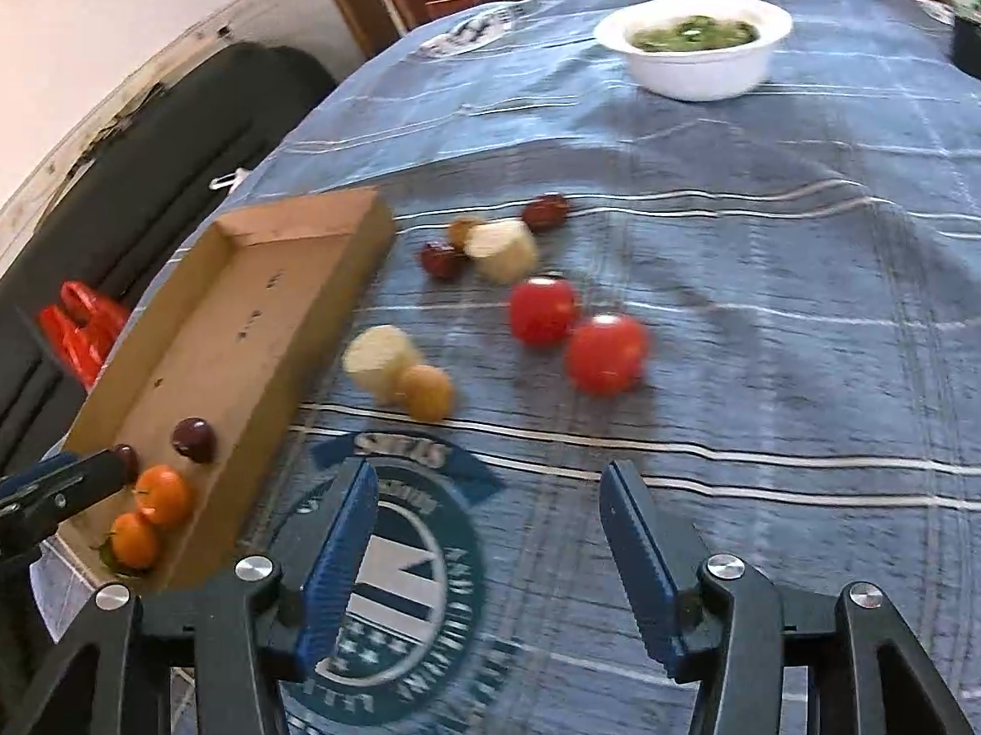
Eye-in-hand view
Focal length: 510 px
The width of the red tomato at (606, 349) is 3.3 cm.
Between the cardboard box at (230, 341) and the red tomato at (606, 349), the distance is 27.3 cm.
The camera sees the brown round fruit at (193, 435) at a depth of 26.2 cm.
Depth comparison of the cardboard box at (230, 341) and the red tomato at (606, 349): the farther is the cardboard box.
